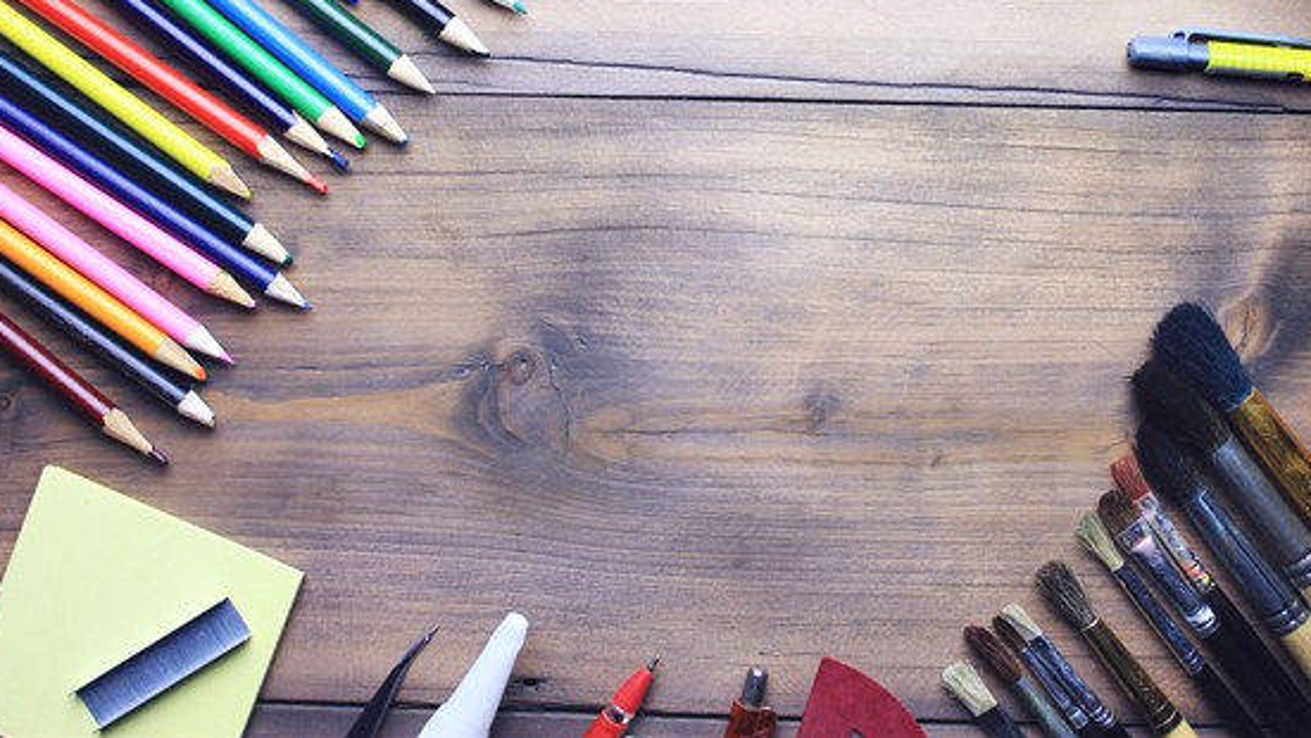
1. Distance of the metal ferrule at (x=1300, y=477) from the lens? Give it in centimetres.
63.1 cm from the camera.
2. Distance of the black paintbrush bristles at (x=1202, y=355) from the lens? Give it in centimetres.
63.0 cm from the camera.
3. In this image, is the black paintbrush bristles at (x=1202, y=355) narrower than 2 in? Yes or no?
Yes.
